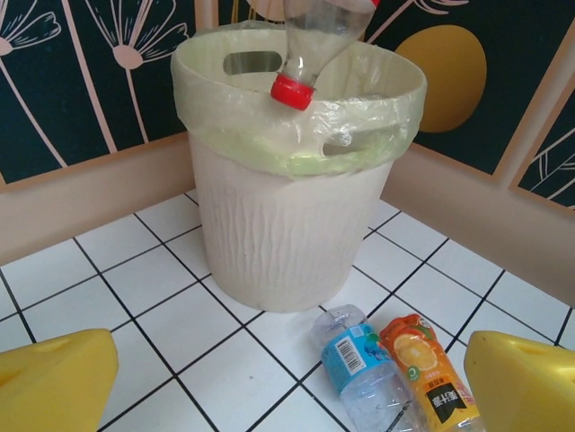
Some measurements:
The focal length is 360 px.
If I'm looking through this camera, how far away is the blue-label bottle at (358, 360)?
About 14.2 inches
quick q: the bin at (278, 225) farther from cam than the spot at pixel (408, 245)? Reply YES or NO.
NO
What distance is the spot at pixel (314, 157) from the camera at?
About 12.0 inches
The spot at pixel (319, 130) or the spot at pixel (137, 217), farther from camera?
The spot at pixel (137, 217)
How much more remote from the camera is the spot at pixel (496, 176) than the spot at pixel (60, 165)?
About 4.1 inches
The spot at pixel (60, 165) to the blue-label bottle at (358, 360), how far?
About 18.6 inches
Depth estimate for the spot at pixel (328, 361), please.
About 15.2 inches
